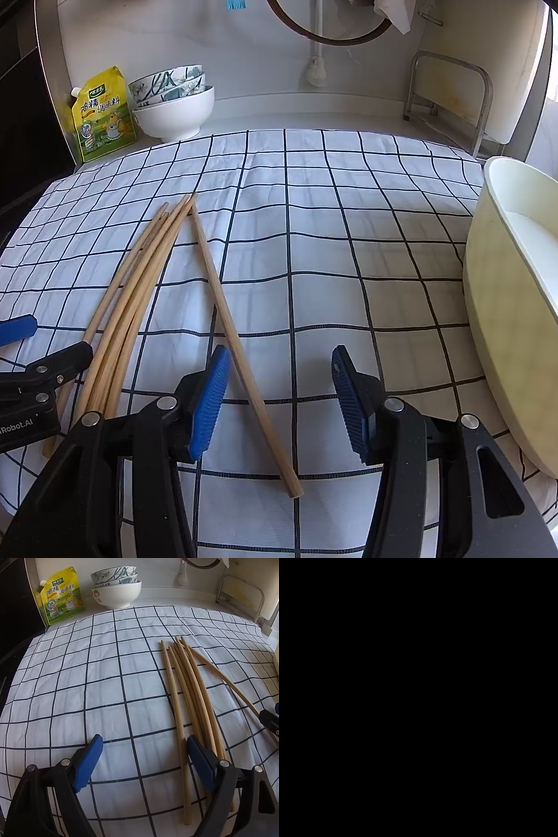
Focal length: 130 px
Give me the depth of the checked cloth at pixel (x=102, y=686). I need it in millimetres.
153 millimetres
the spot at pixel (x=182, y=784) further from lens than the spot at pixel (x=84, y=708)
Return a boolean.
False
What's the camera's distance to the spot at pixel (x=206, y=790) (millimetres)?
87 millimetres
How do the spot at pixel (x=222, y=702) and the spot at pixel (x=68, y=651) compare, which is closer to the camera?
The spot at pixel (x=222, y=702)
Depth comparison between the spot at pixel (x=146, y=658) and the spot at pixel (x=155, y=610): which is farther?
The spot at pixel (x=155, y=610)
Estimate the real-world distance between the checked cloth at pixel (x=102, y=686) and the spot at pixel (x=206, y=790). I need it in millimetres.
159 millimetres
